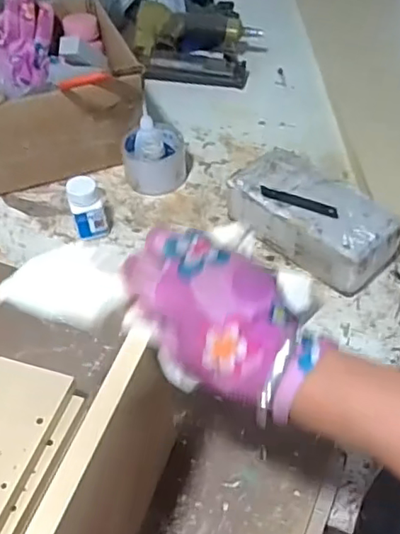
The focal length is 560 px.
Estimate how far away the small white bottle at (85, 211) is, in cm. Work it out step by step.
Opposite edges: (79, 175), (95, 239)
Real size ≈ 8.2 cm
Size in pixels = √((95 − 79)² + (239 − 175)²) = 66 px
Depth = focal length × real size ÷ size in pixels = 560 × 8.2 ÷ 66 = 69.6 cm
